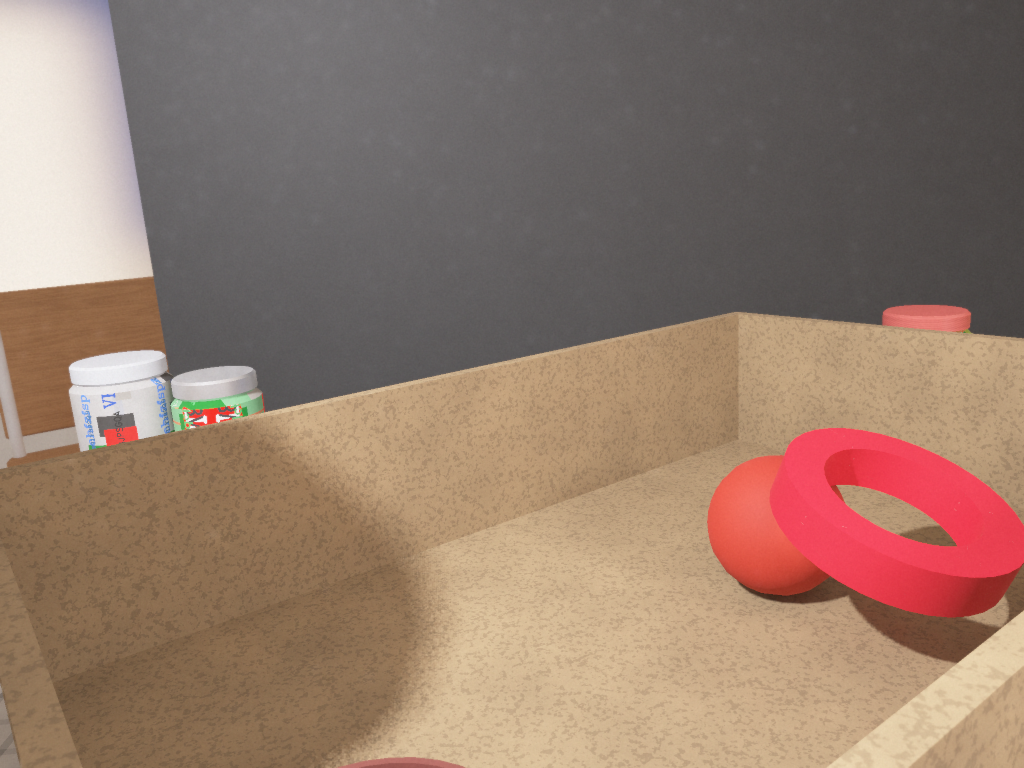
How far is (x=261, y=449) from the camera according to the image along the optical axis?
47.9cm

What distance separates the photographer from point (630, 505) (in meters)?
0.615

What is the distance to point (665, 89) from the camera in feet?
2.898

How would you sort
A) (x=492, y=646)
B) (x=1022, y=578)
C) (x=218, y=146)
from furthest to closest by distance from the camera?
(x=218, y=146) → (x=1022, y=578) → (x=492, y=646)

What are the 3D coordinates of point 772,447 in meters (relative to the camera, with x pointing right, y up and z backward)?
(0.232, -0.057, -0.725)

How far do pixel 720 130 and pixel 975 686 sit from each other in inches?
31.46

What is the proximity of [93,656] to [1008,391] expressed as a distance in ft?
1.956

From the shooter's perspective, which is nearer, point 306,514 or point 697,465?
point 306,514

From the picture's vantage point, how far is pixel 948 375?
58.8cm

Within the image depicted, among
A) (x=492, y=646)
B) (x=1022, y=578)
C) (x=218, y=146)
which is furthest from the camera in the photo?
(x=218, y=146)

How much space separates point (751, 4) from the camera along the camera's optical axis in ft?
2.853

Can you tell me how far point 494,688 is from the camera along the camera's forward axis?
398 mm

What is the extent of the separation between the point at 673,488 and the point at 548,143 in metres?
0.433

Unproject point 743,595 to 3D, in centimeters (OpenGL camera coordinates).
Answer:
(13.4, -12.3, -47.1)

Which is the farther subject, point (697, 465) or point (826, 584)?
point (697, 465)

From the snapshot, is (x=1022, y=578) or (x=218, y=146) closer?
(x=1022, y=578)

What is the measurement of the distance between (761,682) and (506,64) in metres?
0.692

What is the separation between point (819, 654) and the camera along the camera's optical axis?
409mm

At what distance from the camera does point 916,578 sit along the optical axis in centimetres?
35.3

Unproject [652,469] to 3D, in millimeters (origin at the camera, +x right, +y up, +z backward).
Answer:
(119, -72, -688)

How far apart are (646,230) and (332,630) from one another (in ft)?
1.992

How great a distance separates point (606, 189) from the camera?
0.903 meters

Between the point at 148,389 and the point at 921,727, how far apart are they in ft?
1.940
